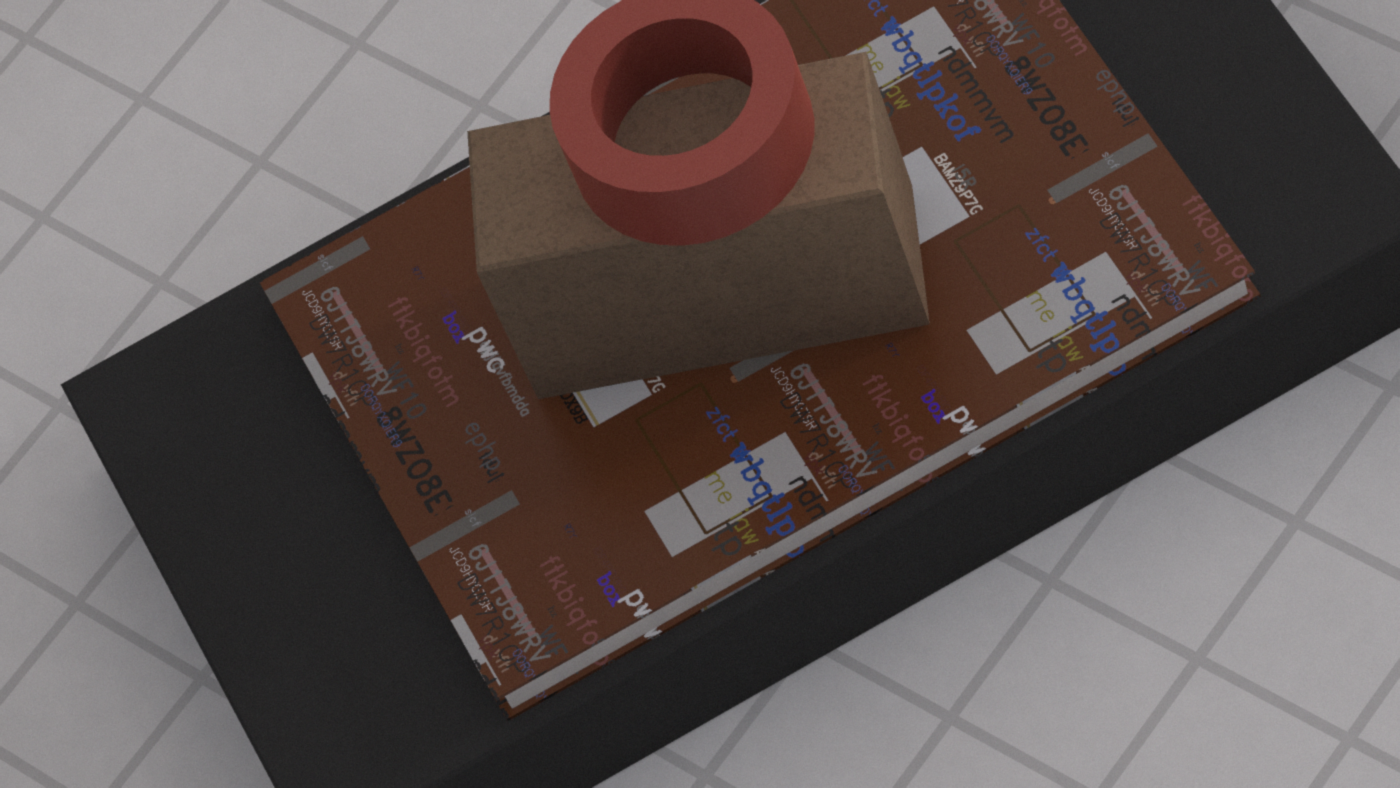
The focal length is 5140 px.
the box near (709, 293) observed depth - 101.5 centimeters.
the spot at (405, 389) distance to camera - 105.2 centimeters.
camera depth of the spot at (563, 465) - 103.3 centimeters.
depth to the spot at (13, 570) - 110.1 centimeters.
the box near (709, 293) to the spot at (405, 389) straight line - 7.5 centimeters.
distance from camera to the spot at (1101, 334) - 102.1 centimeters.
